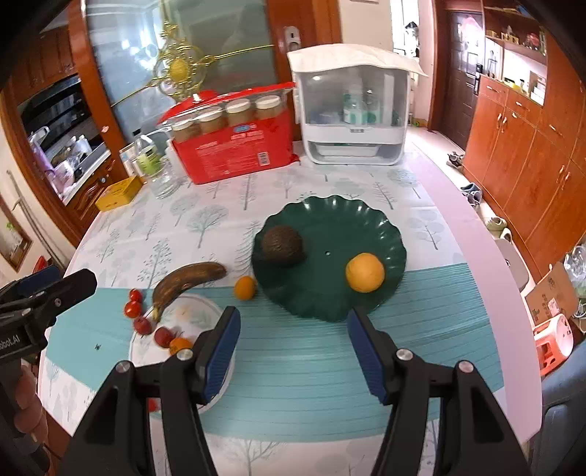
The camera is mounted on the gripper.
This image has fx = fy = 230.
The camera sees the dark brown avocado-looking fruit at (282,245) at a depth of 312 millimetres.
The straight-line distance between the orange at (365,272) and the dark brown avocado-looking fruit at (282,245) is 119 millimetres.
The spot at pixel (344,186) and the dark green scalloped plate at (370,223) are 136 millimetres apart.
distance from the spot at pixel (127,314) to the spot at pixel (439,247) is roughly 566 millimetres
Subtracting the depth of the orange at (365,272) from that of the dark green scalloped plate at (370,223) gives 92 millimetres.
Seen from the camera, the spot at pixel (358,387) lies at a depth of 229 millimetres.
